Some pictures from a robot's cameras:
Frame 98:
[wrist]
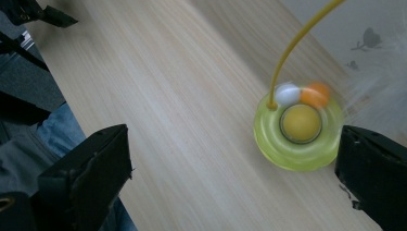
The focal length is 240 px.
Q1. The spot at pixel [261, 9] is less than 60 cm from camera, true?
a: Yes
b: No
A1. a

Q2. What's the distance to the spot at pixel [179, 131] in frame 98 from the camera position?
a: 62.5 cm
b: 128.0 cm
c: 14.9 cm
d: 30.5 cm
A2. d

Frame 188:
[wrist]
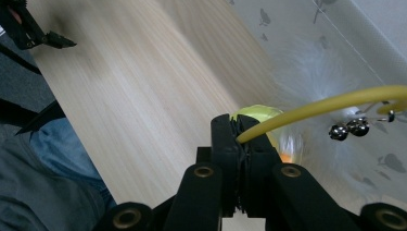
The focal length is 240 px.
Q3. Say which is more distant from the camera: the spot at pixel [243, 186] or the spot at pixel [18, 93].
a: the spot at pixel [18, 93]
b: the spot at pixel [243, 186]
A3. a

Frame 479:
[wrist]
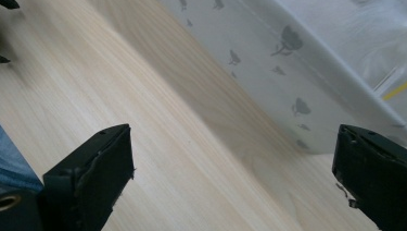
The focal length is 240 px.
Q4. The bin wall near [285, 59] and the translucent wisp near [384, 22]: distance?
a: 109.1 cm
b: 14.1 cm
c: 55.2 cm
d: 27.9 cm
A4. d

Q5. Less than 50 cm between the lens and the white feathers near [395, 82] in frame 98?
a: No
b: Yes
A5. b

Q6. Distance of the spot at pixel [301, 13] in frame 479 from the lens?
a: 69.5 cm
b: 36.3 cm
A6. b

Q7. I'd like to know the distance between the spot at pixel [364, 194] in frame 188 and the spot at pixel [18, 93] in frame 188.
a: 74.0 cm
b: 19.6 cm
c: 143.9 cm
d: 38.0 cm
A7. c

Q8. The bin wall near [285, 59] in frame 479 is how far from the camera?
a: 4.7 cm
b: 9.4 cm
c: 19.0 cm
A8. c

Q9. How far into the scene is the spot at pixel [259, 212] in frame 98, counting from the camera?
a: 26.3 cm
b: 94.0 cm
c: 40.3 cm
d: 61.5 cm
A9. a

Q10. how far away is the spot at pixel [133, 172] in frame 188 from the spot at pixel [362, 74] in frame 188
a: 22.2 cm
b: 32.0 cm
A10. b

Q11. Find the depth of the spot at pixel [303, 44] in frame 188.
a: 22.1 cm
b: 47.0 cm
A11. a

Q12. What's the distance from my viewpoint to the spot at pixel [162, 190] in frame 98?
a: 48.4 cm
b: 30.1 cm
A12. b

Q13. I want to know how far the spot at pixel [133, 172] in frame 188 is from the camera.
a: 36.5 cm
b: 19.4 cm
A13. a

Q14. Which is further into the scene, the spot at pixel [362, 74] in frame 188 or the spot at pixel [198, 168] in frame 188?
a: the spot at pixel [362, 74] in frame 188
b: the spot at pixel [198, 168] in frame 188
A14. a

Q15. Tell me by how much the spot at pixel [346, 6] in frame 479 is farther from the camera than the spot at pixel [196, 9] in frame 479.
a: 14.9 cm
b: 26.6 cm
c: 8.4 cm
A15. c

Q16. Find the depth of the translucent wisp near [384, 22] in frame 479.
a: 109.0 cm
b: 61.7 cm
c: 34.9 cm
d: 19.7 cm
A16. c

